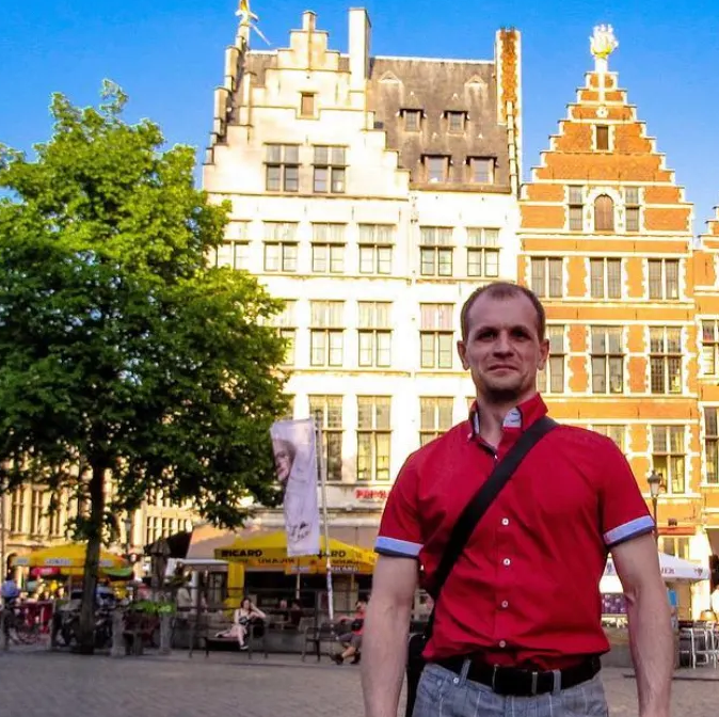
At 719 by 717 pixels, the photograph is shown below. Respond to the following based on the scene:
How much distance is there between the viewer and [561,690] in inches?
114

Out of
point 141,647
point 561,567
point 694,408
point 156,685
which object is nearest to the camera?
point 561,567

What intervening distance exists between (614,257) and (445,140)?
7.70m

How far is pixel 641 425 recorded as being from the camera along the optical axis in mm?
42393

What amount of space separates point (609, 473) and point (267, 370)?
2829 centimetres

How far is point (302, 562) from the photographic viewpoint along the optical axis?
3008 centimetres

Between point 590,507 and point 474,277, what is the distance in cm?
4076

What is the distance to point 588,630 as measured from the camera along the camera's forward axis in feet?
9.74

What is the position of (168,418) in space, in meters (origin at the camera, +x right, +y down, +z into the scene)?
(-4.49, 1.41, 29.35)

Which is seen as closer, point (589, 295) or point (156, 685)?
point (156, 685)

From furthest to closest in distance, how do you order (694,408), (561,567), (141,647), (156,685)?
(694,408), (141,647), (156,685), (561,567)

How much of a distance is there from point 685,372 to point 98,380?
74.6ft

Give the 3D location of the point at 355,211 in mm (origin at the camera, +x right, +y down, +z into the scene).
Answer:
(-142, -5038, 43734)

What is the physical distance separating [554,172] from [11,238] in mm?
22159

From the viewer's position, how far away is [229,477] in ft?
94.4

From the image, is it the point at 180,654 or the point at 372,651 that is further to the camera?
the point at 180,654

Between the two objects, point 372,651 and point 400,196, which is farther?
point 400,196

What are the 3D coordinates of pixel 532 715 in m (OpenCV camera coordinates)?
(0.40, 0.81, 2.86)

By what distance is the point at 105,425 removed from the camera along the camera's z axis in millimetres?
27774

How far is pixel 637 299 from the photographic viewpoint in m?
43.4

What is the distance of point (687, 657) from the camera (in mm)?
27203

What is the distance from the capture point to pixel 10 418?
25.9 metres

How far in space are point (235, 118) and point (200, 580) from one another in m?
16.4
